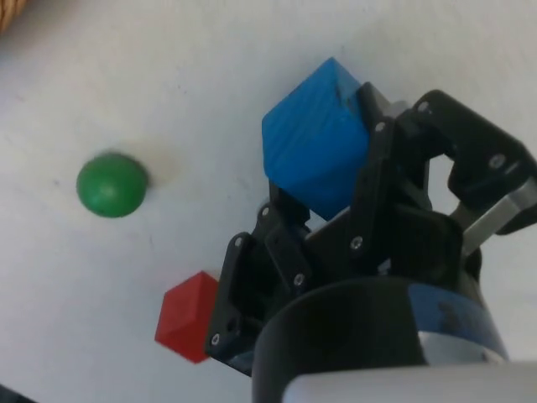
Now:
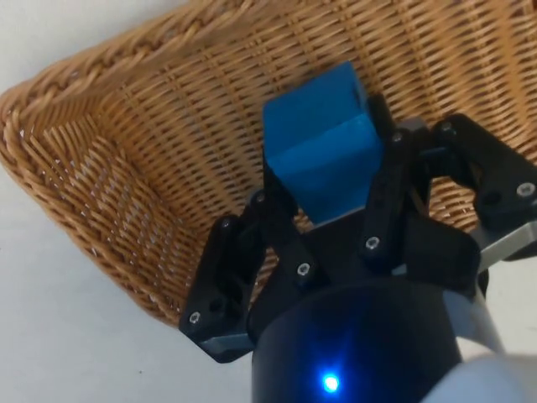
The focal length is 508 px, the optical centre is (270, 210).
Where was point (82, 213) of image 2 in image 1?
out of view
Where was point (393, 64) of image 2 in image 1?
out of view
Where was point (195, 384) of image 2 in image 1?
[57, 264]
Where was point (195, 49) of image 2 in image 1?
out of view
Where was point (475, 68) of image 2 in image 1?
out of view
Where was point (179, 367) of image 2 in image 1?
[24, 242]
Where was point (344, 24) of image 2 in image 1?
out of view
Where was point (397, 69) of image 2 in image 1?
out of view
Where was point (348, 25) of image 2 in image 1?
out of view
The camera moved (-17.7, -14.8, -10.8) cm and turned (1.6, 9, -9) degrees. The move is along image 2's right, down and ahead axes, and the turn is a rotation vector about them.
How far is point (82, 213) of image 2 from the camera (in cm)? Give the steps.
Same point in image 1: out of view, so can't triangulate
Depth by eye ≈ 28.3 cm
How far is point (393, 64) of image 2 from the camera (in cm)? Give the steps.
Same point in image 1: out of view, so can't triangulate
Depth by eye ≈ 27.1 cm
